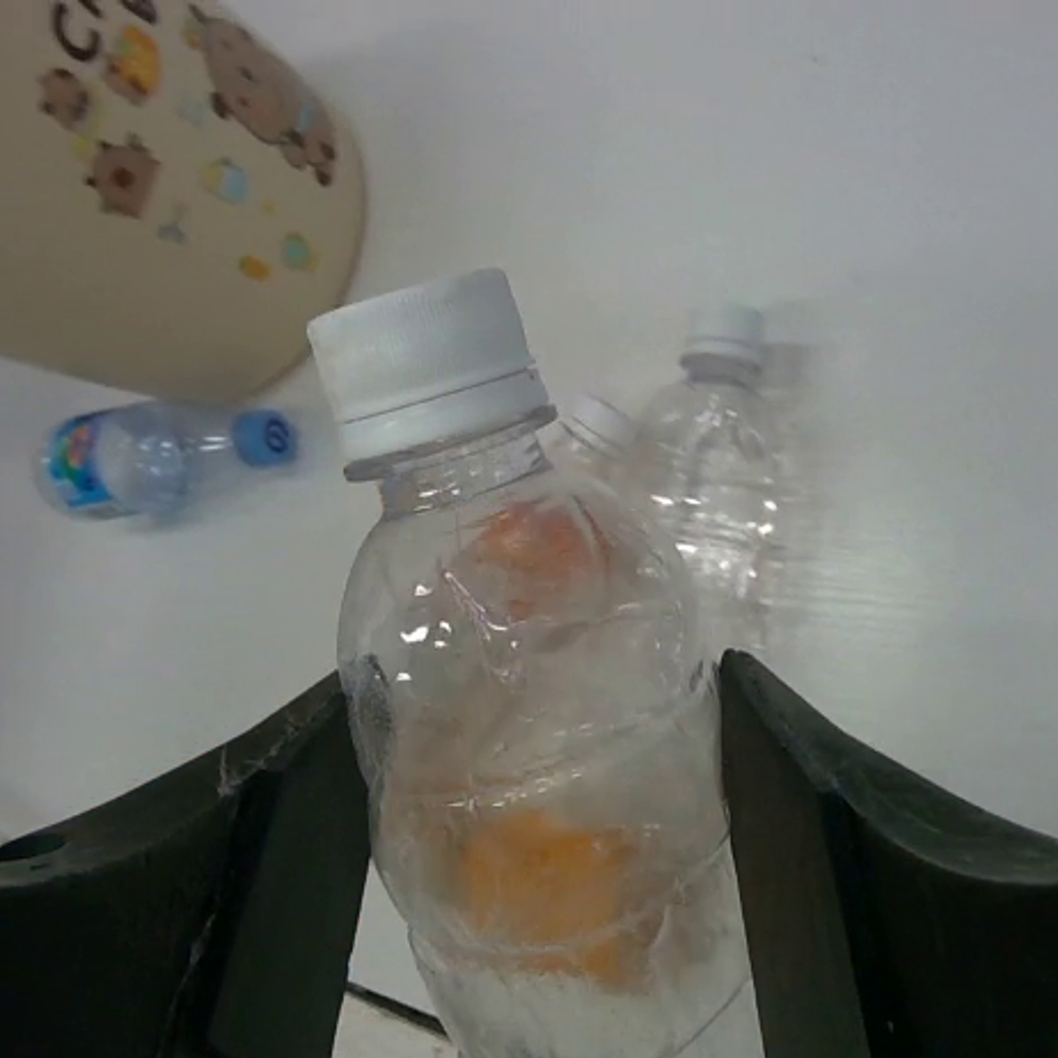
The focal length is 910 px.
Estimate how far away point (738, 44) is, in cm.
42.2
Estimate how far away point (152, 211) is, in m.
0.398
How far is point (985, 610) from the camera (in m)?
0.335
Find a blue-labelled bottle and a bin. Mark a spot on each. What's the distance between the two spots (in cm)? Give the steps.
Blue-labelled bottle: at (147, 454), depth ~ 51.0 cm
Bin: at (101, 184), depth ~ 37.5 cm
Offset in the image plane ~ 10.8 cm
Depth offset = 51.0 - 37.5 = 13.5 cm
Straight-line distance = sqrt(offset in the image plane**2 + depth offset**2) = sqrt(10.8**2 + 13.5**2) = 17.3 cm
